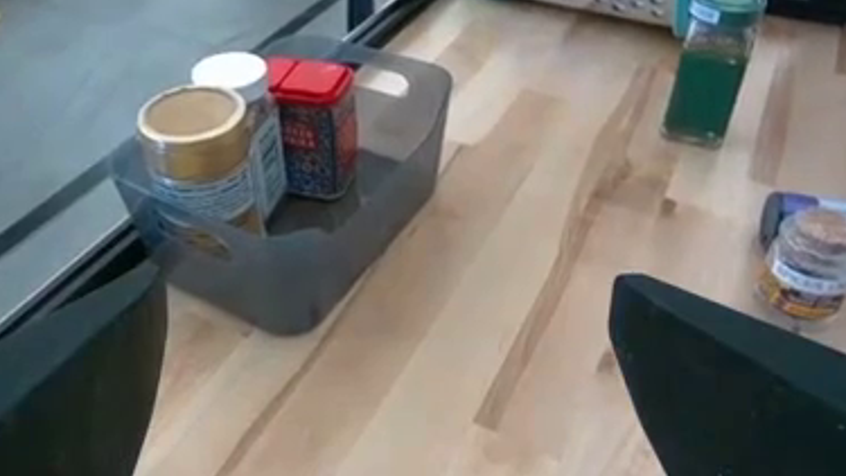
Teleop check — nudging the hand 19cm forward, would it still be short of the small red box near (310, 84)?

yes

How far is it from the fingertips to the grey translucent bin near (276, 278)?

24.5cm

Quick one: lateral offset from the jaws to the small red box?

left: 2.0cm

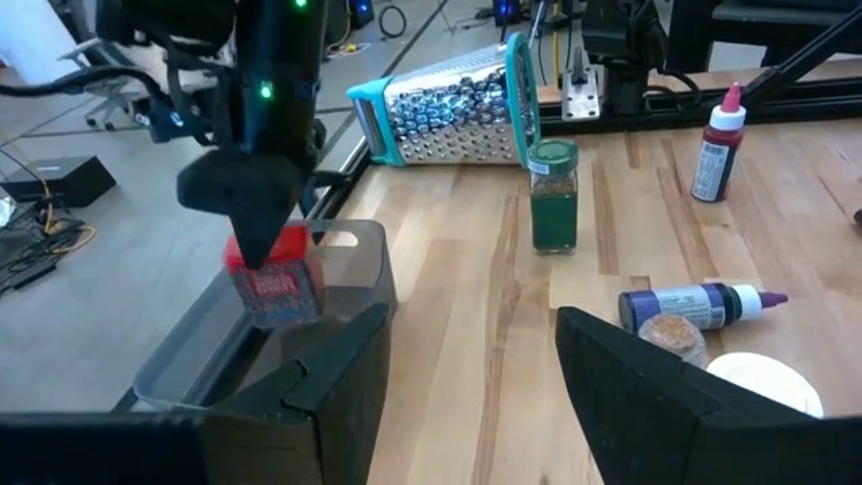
Teleop check — nudging the hand 40cm forward, would it still be short of the green-lidded jar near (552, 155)?

no

How far is it from the fingertips to the container near (217, 354)?

33.8cm

Quick one: lateral offset from the jaws to the green-lidded jar?

right: 9.2cm

